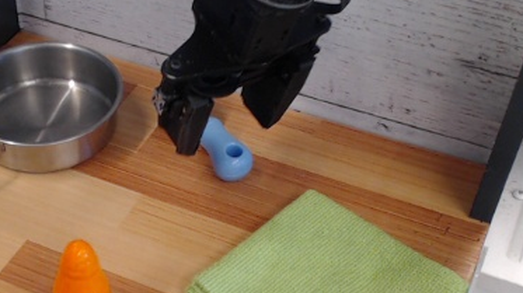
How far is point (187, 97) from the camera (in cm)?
41.4
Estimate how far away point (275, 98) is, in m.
0.467
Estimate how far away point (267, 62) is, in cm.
41.8
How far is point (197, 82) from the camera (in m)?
0.416
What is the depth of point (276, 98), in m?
0.466
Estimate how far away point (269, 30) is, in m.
0.399
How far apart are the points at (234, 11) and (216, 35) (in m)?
0.022
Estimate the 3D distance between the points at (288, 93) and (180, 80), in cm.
8.2
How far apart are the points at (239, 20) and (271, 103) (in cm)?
8.1
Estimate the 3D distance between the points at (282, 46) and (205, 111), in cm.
4.9
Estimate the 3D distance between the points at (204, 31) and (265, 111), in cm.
7.7
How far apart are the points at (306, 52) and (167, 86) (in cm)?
8.5
